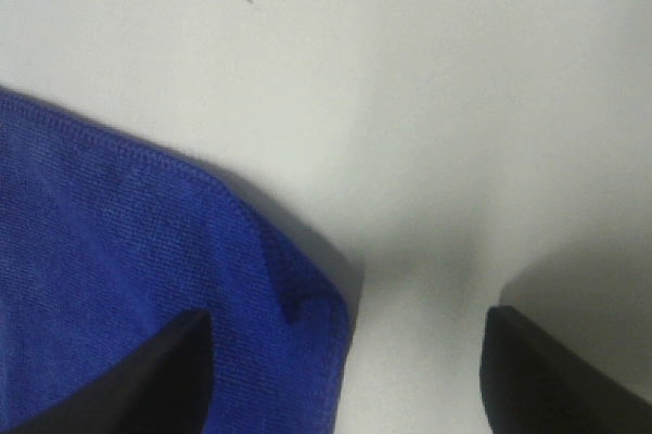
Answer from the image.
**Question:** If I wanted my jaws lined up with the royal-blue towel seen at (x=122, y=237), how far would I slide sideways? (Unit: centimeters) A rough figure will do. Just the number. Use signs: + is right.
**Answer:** -6

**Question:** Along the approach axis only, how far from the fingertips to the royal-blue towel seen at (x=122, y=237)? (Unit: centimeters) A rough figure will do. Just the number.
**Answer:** 4

